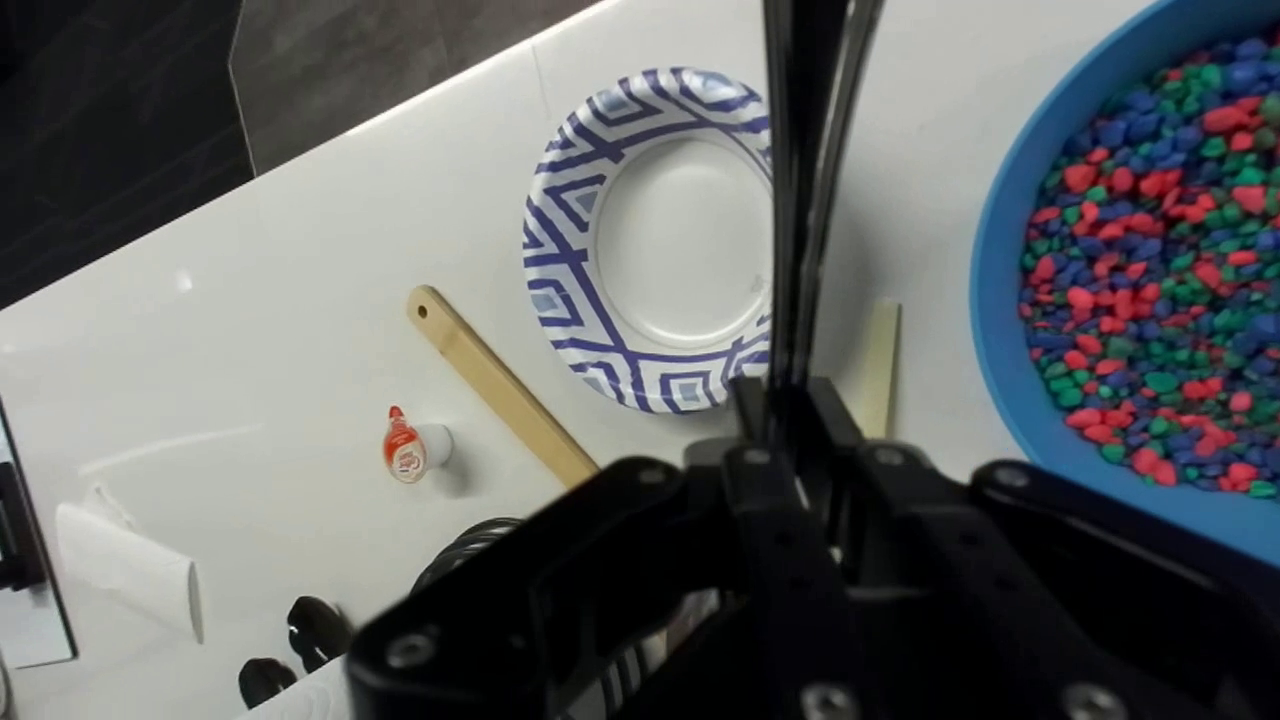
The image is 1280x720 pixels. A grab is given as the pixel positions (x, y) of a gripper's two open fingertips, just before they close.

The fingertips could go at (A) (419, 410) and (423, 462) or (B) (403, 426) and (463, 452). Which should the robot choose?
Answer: B

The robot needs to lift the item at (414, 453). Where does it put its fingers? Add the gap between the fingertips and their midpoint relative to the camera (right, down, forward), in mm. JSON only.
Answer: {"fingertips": [[400, 403], [460, 478]], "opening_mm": 64, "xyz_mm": [-132, 48, 452]}

